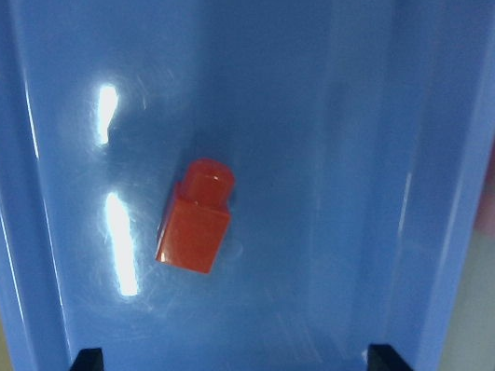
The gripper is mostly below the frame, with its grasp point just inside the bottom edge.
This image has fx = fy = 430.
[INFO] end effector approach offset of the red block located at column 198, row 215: 0.063 m.
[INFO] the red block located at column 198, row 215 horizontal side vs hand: Left.
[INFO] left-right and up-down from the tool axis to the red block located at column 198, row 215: Left 0.013 m and up 0.043 m.
